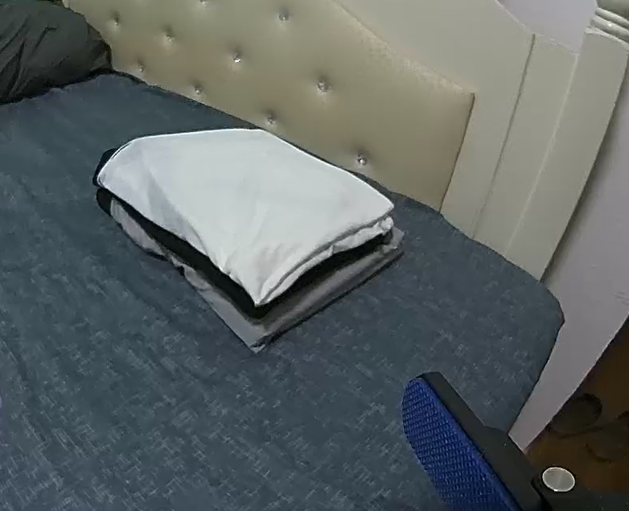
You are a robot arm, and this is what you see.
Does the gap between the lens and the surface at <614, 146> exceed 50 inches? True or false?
false
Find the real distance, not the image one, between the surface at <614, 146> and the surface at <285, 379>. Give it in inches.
23.3 inches
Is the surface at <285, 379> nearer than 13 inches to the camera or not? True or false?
false
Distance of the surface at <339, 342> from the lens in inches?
21.7 inches
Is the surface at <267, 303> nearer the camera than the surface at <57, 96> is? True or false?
true
